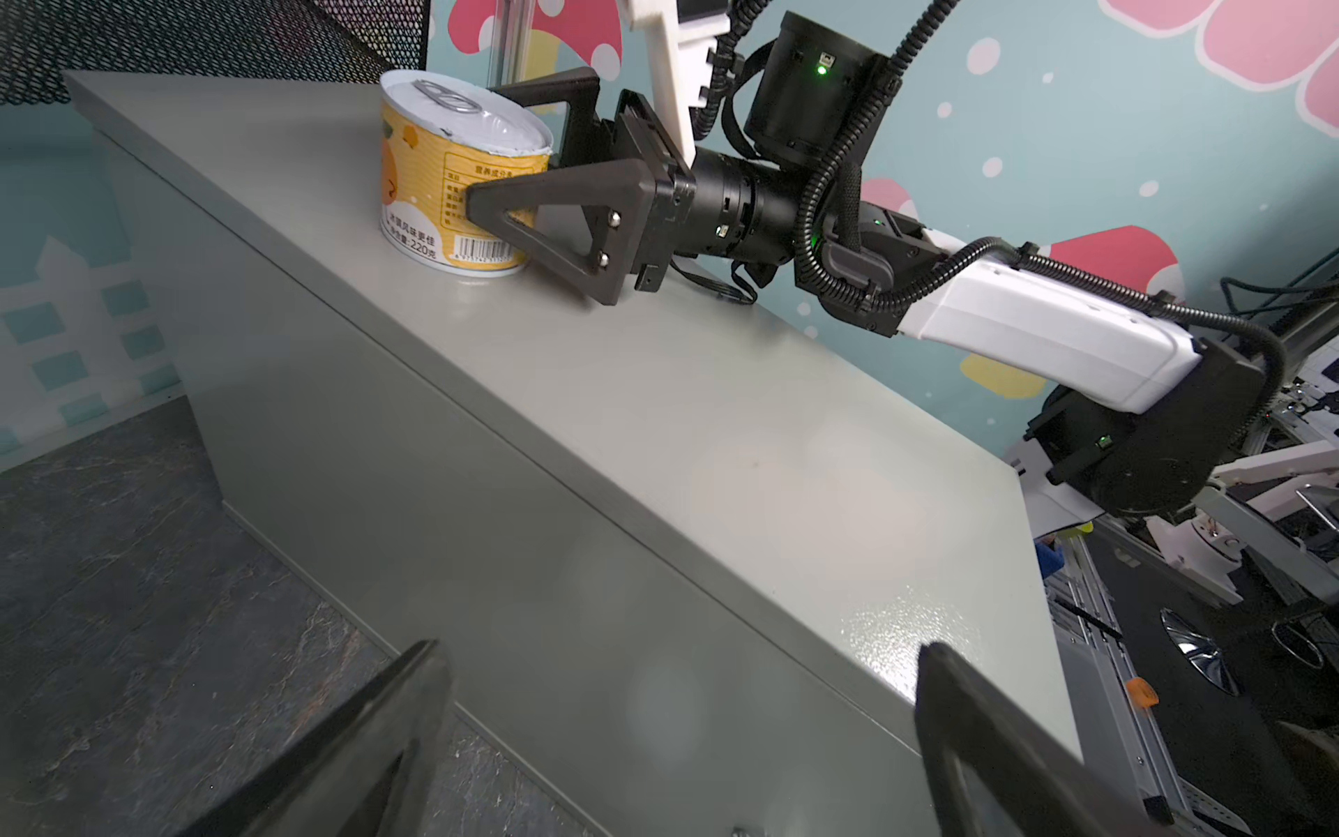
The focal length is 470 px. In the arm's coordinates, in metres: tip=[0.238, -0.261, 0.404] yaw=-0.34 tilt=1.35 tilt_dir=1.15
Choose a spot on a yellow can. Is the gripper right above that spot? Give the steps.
Yellow can: at (457, 134)
Where the gripper would land: (613, 749)
Offset right in the picture ≈ -0.103 m
Offset up in the picture ≈ 0.176 m
Picture right, in the arm's axes = (cos(yaw), sin(yaw)) = (cos(-0.34), sin(-0.34)) = (0.943, -0.333)
Picture up, in the arm's axes = (-sin(yaw), cos(yaw)) = (0.333, 0.943)
Move = offset right · picture right + offset up · picture up = -0.103 · (0.943, -0.333) + 0.176 · (0.333, 0.943) = (-0.039, 0.200) m
Goal = tip + move = (0.238, -0.261) + (-0.039, 0.200) = (0.199, -0.061) m
Distance to move = √((-0.039)² + 0.200²) = 0.204 m
Lined up (within 0.02 m)? 0.204 ≥ 0.02, so no
